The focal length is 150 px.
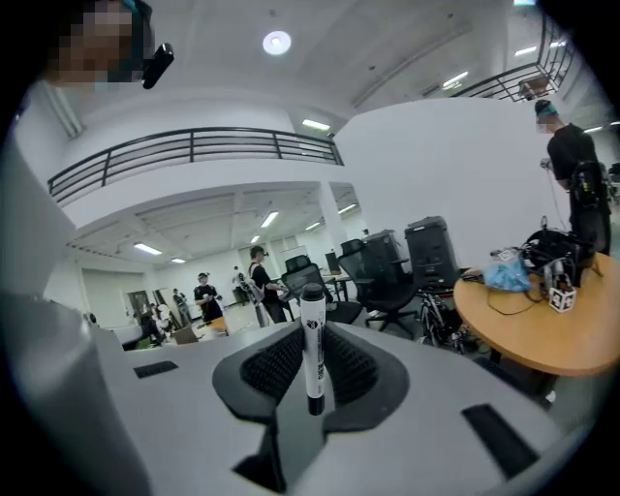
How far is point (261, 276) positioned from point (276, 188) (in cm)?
159.9

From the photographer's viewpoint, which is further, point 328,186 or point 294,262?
point 328,186

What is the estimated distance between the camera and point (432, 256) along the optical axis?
1666mm

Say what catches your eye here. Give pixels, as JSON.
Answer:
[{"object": "black cap", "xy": [312, 292]}]

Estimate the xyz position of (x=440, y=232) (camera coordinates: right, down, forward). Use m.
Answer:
(1.666, -0.216, 1.547)

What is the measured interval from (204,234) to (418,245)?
18.023 ft

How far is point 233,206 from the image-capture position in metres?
3.006

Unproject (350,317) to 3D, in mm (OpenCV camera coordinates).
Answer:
(379, 677, 1364)

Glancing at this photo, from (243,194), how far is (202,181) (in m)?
0.899

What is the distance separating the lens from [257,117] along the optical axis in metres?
2.509

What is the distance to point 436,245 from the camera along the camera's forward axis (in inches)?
63.33

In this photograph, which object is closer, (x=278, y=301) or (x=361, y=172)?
(x=278, y=301)

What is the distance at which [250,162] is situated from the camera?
2.108 meters

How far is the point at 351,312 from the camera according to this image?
144.6cm

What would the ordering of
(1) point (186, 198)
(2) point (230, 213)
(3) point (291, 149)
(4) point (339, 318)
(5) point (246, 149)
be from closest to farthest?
(4) point (339, 318) → (1) point (186, 198) → (5) point (246, 149) → (3) point (291, 149) → (2) point (230, 213)

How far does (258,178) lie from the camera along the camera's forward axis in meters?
2.144

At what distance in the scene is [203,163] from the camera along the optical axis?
170.6cm

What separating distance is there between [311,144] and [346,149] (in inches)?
34.57
